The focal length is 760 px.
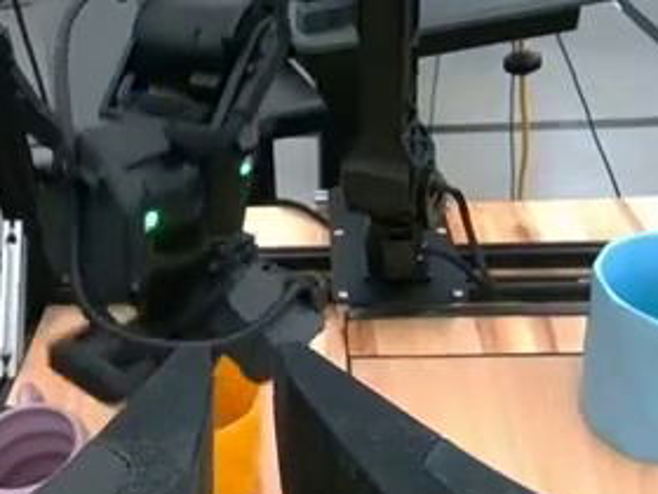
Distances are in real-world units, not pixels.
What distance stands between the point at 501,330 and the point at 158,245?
442 mm

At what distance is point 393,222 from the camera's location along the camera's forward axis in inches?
28.64

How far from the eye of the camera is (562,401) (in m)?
0.47

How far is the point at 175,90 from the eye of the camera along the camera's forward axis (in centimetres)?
37.1

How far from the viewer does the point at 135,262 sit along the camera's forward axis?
337mm

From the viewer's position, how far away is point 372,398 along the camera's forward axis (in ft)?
0.29

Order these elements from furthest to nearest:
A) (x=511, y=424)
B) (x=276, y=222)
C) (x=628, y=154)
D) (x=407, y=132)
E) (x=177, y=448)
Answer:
(x=628, y=154) > (x=276, y=222) > (x=407, y=132) > (x=511, y=424) > (x=177, y=448)

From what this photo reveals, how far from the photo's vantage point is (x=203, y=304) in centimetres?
41.5

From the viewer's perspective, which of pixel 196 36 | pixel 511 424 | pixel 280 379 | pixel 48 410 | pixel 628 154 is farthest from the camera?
pixel 628 154

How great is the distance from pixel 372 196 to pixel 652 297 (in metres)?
0.29

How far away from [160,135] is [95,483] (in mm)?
306

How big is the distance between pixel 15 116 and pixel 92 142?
380 mm

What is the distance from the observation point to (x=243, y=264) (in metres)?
0.44

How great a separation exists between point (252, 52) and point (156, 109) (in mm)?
54

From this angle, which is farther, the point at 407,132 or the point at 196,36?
the point at 407,132

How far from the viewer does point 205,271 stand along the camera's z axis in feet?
1.35

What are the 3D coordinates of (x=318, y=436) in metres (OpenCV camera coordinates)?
(-0.001, 0.021, 0.084)

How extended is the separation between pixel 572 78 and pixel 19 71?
2890 millimetres

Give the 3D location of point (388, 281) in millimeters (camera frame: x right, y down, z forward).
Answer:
(54, 33, 757)

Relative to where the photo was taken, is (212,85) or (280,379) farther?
(212,85)

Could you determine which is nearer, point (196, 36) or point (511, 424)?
point (196, 36)

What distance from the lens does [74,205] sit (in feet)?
1.08

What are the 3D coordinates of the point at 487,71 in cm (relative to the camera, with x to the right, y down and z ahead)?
(62.4, -71.5, 326.9)
